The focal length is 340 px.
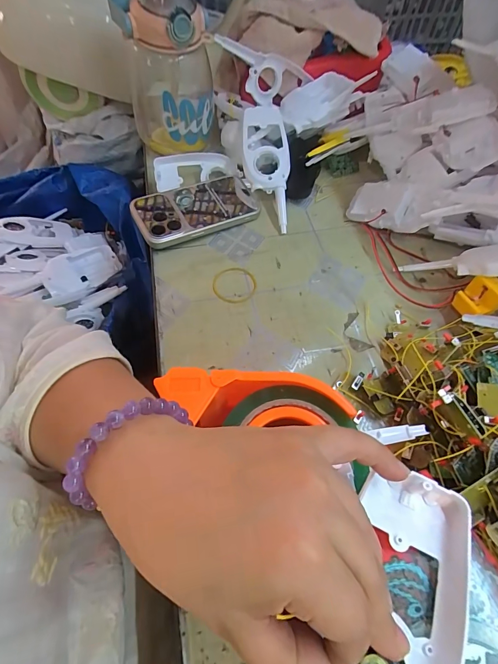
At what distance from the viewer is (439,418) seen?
0.261 metres

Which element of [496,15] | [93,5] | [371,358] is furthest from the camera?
[93,5]

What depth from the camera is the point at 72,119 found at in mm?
633

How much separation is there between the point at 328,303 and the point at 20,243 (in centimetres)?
47.8

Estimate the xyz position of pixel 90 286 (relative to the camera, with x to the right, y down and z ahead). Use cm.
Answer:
(-23.8, -6.8, 51.8)

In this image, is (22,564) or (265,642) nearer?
(265,642)

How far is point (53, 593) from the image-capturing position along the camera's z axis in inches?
8.05

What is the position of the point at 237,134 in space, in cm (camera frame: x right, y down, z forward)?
(-1.4, -25.1, 43.8)

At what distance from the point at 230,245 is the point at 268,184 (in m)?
0.090

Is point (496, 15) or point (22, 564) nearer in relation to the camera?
point (22, 564)

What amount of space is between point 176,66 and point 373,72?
0.859ft

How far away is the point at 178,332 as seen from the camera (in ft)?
1.133

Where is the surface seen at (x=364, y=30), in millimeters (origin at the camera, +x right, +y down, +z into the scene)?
(150, -393, 448)

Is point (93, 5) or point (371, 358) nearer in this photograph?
point (371, 358)

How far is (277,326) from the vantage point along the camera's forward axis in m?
0.356

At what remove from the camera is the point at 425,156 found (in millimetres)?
428

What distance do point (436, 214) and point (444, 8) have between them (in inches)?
41.37

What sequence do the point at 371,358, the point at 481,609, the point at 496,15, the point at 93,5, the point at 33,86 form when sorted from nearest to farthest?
the point at 481,609 < the point at 371,358 < the point at 496,15 < the point at 93,5 < the point at 33,86

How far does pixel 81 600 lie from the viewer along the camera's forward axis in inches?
9.08

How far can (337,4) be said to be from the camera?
44.9 centimetres

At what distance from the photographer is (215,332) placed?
1.141 ft

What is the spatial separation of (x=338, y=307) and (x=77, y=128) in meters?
0.599

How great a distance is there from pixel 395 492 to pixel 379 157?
41.9 centimetres
